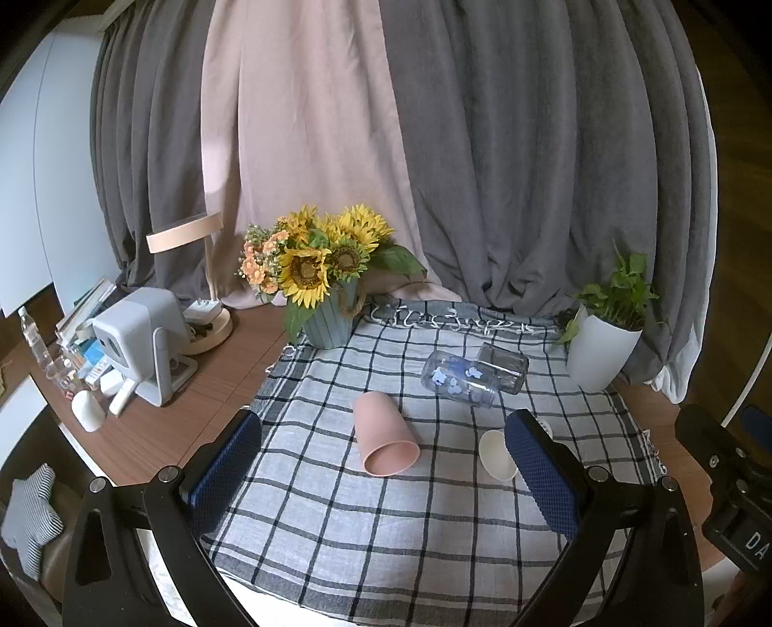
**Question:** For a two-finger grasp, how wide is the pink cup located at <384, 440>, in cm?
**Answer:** Roughly 6.9 cm.

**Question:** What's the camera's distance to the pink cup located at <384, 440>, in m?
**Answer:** 0.327 m or so.

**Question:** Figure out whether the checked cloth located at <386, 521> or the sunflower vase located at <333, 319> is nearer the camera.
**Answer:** The checked cloth, it seems.

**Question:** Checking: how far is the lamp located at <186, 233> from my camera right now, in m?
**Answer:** Depth: 0.445 m.

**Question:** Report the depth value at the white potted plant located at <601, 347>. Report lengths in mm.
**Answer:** 417 mm, roughly.

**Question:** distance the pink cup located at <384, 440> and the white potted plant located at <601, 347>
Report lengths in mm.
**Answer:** Looks like 404 mm.

